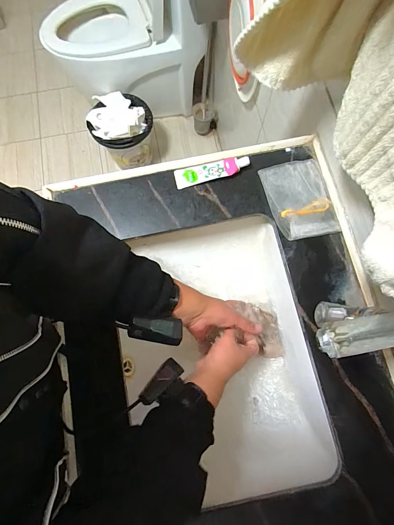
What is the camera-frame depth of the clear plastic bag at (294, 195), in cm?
50.0
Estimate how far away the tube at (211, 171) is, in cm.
51.8
